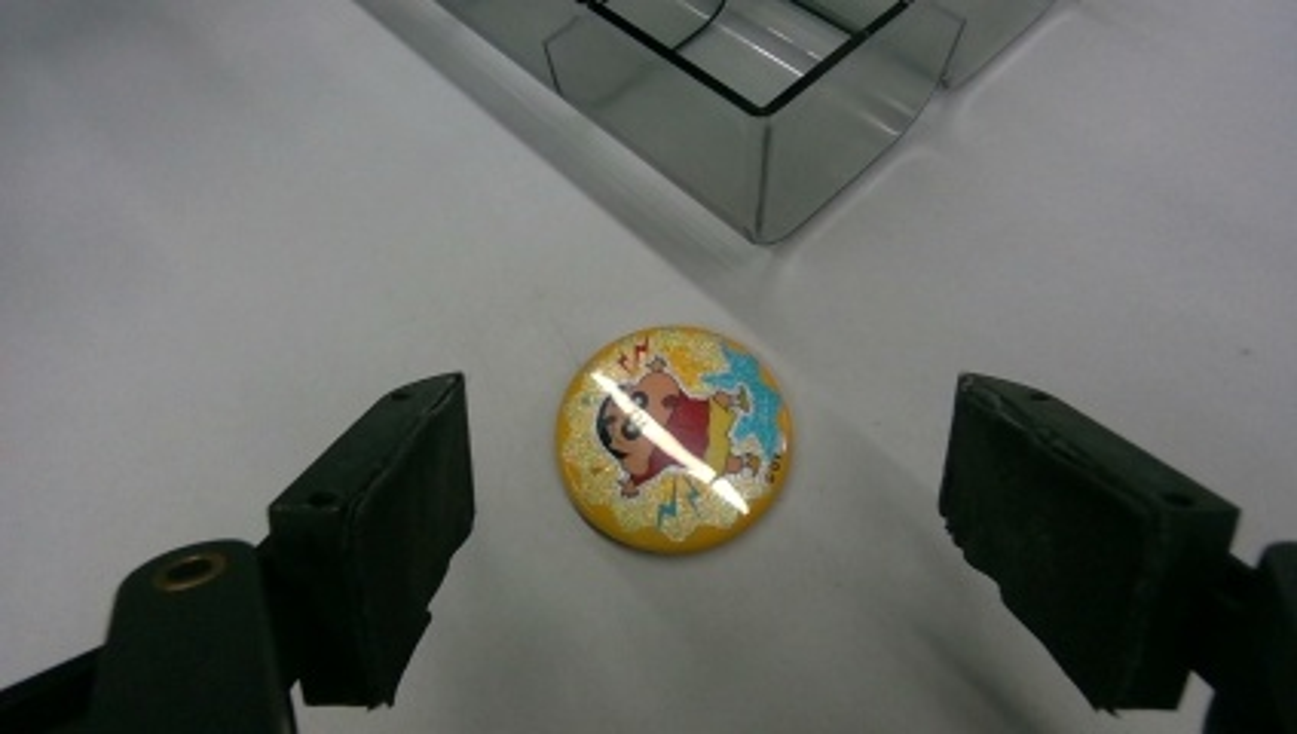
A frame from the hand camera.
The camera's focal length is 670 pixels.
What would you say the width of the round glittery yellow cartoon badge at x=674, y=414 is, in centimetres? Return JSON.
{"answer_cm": 4.3}

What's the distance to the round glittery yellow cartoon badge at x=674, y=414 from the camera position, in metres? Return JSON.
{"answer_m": 0.122}

